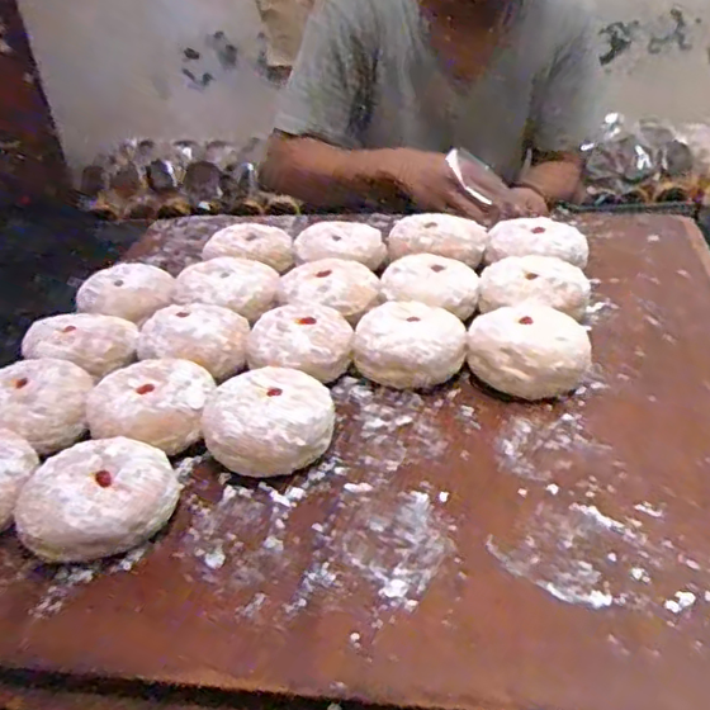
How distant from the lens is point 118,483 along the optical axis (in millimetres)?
430

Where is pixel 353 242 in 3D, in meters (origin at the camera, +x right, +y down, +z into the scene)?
(-0.002, -0.104, 0.688)

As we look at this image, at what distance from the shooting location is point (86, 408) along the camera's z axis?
0.50 m

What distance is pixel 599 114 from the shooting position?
202.2cm

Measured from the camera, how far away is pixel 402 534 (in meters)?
0.42

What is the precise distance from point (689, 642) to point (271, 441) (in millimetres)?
253

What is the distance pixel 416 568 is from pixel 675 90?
6.746ft

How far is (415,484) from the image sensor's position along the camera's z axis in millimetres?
453

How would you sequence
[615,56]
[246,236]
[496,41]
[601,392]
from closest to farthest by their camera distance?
[601,392]
[246,236]
[496,41]
[615,56]

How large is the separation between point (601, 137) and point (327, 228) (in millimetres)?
1446

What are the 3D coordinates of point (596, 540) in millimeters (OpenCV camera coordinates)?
(136, 104, 405)

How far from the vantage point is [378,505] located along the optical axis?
44.0 centimetres

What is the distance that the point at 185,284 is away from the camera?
0.63 meters

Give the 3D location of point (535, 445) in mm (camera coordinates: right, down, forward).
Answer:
(118, 59, 475)

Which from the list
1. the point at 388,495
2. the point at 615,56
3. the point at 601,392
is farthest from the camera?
the point at 615,56

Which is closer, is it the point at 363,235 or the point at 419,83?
the point at 363,235

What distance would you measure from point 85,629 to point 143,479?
0.287 feet

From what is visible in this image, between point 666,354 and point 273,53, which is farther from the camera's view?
point 273,53

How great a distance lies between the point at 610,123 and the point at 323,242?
1.52m

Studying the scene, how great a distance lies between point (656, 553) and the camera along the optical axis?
395mm

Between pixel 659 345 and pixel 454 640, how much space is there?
0.31m

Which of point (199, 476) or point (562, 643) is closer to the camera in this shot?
point (562, 643)

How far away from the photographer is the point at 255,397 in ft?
1.56
